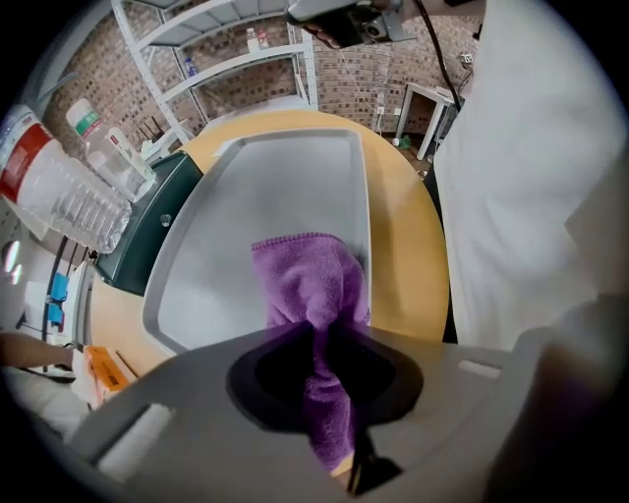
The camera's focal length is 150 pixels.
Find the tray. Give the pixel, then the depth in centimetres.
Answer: [284, 188], 19 cm
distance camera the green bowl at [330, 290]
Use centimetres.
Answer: I can't see the green bowl here.
